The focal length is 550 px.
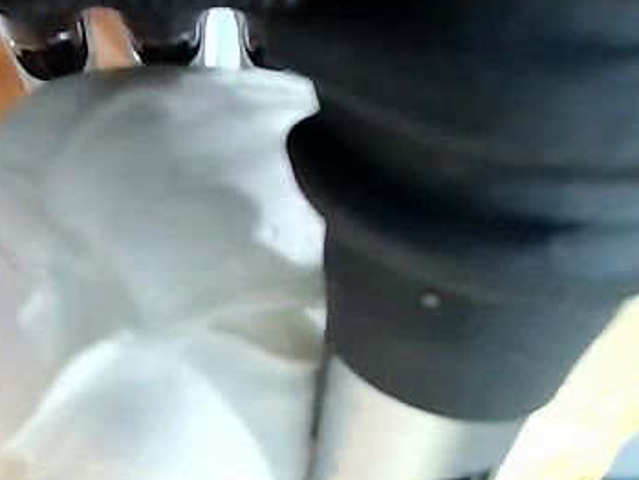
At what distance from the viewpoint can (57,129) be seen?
0.326ft

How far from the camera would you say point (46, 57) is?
11.9 cm

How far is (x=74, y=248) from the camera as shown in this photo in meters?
0.090

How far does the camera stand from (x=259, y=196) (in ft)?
0.303

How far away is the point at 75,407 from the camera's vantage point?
0.275 feet

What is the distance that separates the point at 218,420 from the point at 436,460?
34 millimetres

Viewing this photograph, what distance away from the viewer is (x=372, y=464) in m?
0.082

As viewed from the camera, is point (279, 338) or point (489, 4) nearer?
point (489, 4)

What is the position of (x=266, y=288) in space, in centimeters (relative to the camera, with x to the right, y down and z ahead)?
(-0.9, 0.8, 8.8)

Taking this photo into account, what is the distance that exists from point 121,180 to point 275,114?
3.0cm

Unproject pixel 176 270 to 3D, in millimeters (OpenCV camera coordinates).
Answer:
(-23, 5, 87)

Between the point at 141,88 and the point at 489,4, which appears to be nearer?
the point at 489,4

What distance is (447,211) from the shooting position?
6.0 centimetres

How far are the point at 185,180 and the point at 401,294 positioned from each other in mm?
44

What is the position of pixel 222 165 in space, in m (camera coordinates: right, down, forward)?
(-0.017, -0.012, 0.094)

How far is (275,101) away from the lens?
0.347 ft

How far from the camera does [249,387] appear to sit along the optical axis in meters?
0.087

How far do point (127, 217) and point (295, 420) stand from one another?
4.4 centimetres

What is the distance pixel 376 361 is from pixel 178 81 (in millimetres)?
64

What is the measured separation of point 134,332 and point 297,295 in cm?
2.7
